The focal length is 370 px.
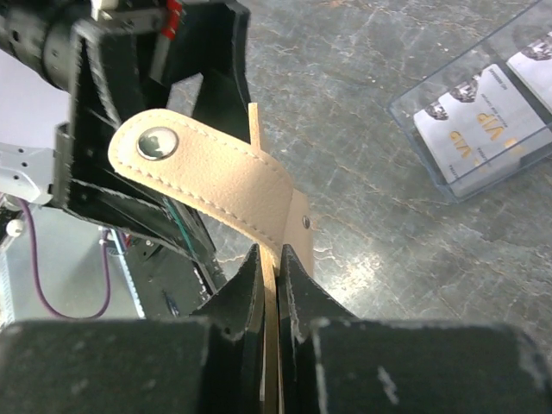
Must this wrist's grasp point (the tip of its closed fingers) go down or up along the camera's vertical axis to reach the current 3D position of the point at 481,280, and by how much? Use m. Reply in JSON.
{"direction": "down", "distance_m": 0.045}

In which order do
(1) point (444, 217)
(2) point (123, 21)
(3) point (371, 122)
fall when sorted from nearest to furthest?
(2) point (123, 21), (1) point (444, 217), (3) point (371, 122)

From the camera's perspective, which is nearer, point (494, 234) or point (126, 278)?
point (494, 234)

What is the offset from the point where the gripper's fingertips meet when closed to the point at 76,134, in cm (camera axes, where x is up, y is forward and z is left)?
(5.0, 1.6, 8.8)

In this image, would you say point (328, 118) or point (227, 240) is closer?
point (328, 118)

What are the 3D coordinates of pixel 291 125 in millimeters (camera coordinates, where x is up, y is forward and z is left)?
(102, 469, -19)

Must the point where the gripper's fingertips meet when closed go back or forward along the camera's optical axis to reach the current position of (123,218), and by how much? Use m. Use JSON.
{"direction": "forward", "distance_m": 0.053}

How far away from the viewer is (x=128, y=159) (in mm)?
107

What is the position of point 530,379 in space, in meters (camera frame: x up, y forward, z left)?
(-0.014, 0.030, -0.021)

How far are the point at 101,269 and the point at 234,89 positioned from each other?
1.650ft

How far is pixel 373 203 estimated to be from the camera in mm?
385

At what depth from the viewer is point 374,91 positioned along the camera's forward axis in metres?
0.412

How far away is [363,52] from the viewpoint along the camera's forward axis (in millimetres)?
432

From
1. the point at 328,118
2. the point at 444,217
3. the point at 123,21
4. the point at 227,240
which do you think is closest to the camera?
the point at 123,21

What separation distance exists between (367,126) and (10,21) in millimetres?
321

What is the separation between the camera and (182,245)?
200 mm

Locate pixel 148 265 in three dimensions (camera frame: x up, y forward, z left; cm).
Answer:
(-8.7, 55.8, 19.1)

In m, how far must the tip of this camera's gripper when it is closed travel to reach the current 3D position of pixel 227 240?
0.346

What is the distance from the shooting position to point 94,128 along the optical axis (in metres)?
0.171

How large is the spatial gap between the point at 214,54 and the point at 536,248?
0.946 feet

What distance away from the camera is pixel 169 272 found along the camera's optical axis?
0.530m

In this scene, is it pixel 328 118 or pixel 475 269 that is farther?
pixel 328 118

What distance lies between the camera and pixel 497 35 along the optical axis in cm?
34.4

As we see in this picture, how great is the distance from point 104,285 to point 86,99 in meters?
0.525

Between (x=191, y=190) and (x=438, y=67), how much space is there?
0.358 m

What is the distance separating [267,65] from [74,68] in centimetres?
40.1

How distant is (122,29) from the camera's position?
0.473 ft
